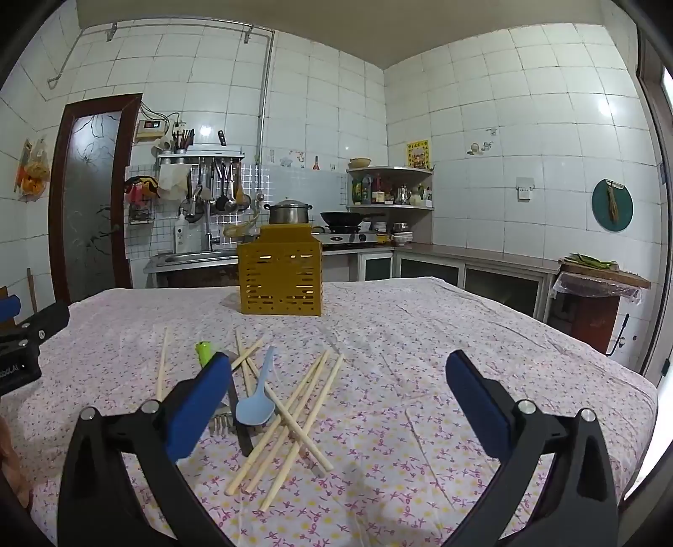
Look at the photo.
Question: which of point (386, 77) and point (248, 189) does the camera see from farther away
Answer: point (386, 77)

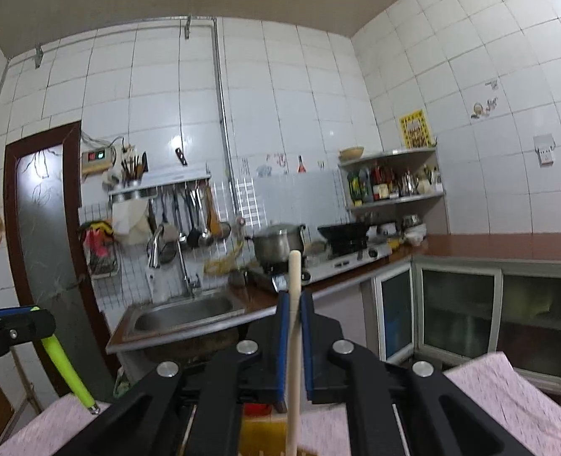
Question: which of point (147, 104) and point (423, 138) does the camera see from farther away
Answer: point (423, 138)

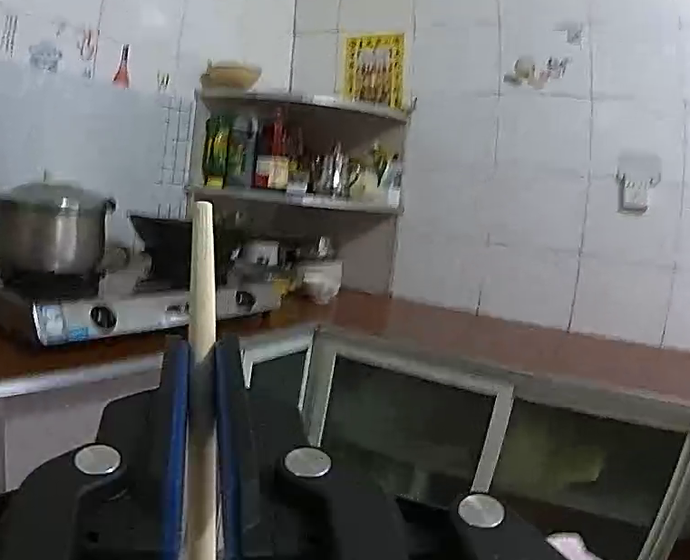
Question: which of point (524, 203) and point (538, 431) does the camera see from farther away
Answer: point (524, 203)

